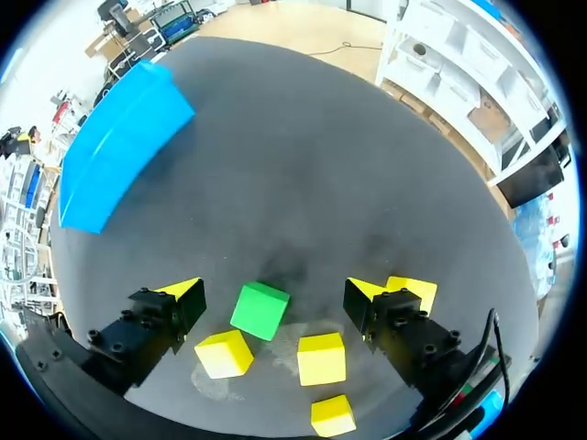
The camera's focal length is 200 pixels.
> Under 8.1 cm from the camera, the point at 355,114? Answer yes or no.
No
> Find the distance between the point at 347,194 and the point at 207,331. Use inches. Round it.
6 in
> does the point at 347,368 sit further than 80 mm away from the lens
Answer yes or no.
Yes
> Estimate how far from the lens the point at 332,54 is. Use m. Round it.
1.15 m
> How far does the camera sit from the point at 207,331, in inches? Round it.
5 in
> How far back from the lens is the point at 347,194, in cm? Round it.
14 cm
